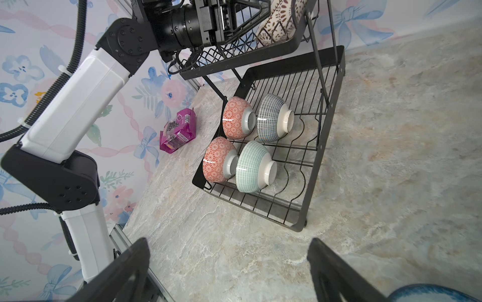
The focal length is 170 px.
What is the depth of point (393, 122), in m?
0.333
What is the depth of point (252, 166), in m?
0.337
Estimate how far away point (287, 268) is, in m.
0.314
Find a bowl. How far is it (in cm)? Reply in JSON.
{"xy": [256, 168], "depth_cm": 33.8}
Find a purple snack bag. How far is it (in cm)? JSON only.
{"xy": [178, 133], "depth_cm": 65.7}
